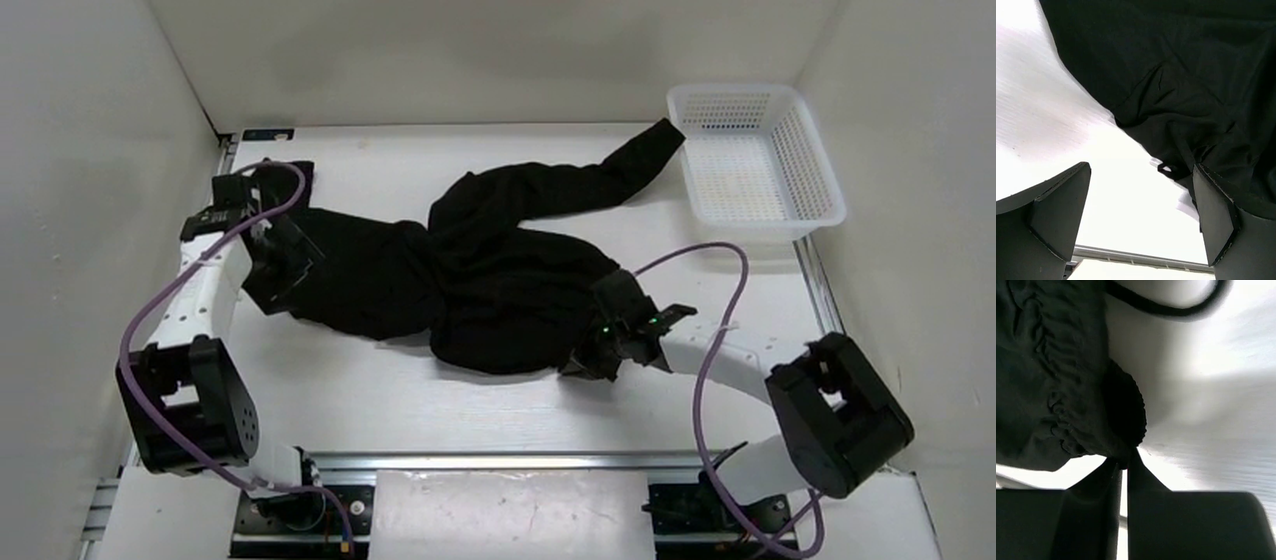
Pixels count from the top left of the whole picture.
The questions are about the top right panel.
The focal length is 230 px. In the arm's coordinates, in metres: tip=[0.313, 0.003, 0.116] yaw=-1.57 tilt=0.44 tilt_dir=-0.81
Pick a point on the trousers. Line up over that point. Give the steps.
Trousers: pixel (1211, 82)
Spot straight below the gripper: (1110, 105)
Gap right in the picture ≈ 0.113 m
Gap up in the picture ≈ 0.013 m
Picture right, in the arm's axes = (cos(yaw), sin(yaw)) = (cos(-1.57), sin(-1.57)) = (0.001, -1.000)
Picture up, in the arm's axes = (-sin(yaw), cos(yaw)) = (1.000, 0.001)
Move = gap right × picture right + gap up × picture up = 0.113 × (0.001, -1.000) + 0.013 × (1.000, 0.001) = (0.013, -0.113) m
Target = tip + move = (0.313, 0.003) + (0.013, -0.113) = (0.326, -0.110) m
Distance to move = √(0.013² + (-0.113)²) = 0.114 m
Lined up before moving (within 0.02 m)? 0.114 ≥ 0.02, so no
